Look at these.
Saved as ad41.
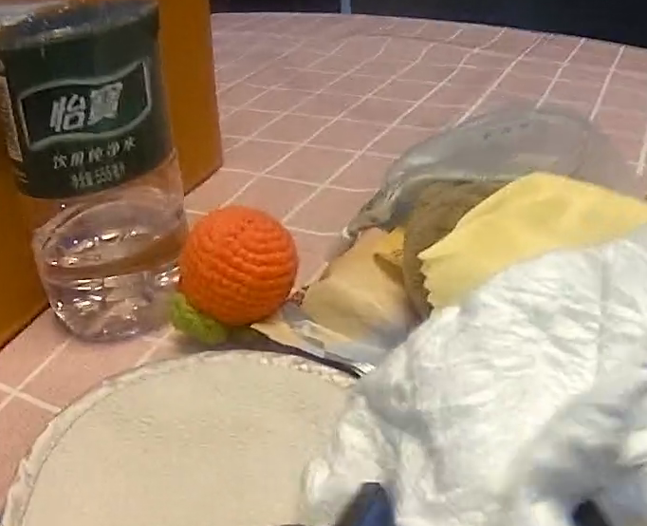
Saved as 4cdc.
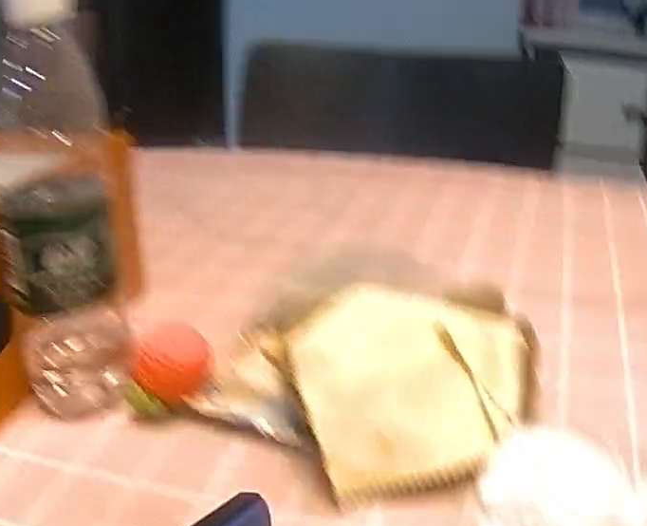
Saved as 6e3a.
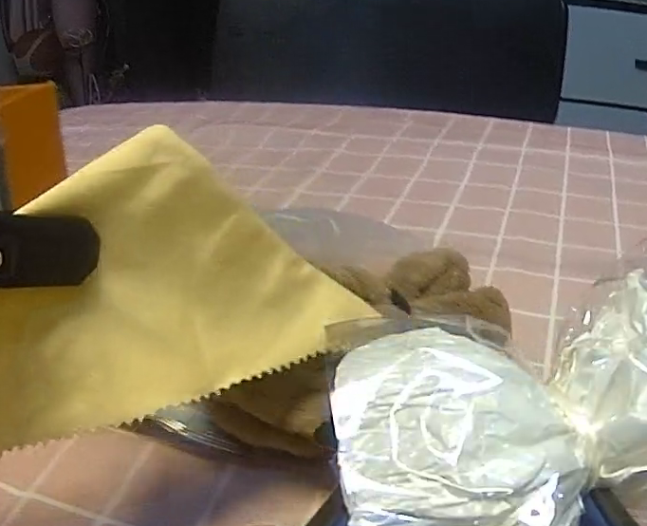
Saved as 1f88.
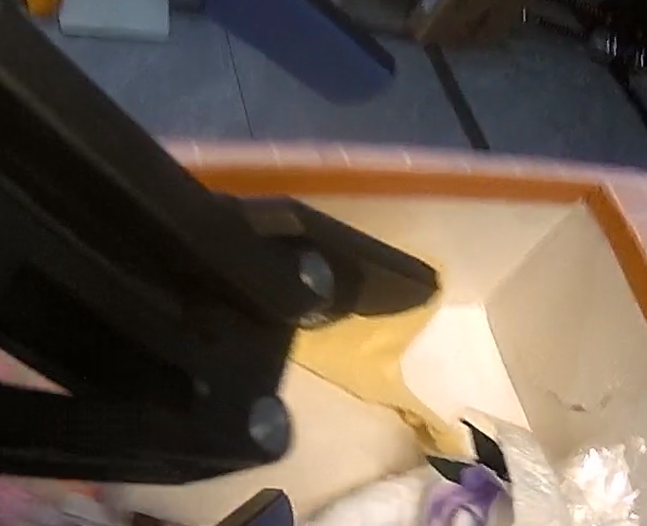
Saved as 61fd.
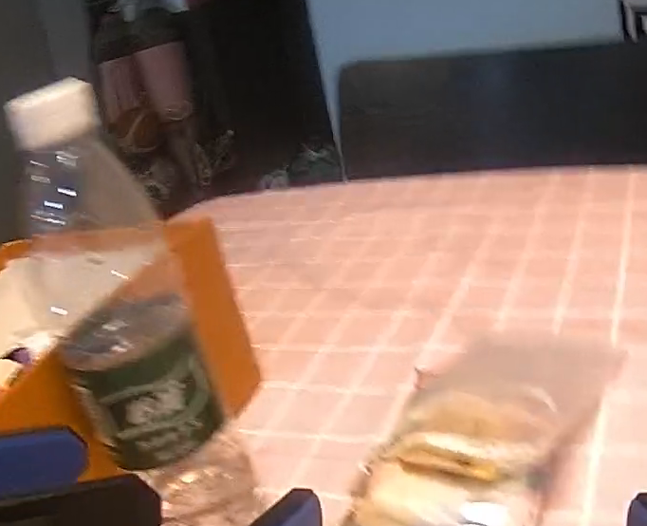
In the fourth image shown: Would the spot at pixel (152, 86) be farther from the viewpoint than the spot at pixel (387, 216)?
yes
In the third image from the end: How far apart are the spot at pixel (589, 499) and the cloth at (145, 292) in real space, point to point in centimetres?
13.4 centimetres
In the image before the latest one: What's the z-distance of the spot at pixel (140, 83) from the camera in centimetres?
144.7 centimetres
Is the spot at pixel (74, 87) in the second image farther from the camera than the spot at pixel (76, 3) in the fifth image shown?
no
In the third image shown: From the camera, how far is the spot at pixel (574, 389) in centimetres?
13.6 centimetres
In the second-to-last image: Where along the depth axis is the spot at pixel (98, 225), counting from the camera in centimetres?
8.3 centimetres
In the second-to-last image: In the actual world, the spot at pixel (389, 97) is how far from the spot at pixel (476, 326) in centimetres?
139.1 centimetres
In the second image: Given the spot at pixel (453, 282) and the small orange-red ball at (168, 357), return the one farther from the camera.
the spot at pixel (453, 282)
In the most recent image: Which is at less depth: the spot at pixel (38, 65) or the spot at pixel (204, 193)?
the spot at pixel (38, 65)
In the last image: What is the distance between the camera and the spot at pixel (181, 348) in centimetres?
29.1 centimetres
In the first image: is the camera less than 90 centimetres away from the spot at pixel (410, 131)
yes
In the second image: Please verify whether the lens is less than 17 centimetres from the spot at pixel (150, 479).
no
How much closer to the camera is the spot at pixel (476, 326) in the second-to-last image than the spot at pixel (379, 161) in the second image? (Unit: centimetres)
41.3 centimetres
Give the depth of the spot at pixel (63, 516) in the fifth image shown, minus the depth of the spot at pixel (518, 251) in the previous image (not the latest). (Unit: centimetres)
-20.4 centimetres
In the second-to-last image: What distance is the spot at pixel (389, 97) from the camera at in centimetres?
169.9 centimetres
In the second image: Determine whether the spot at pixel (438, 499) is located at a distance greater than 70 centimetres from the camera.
no
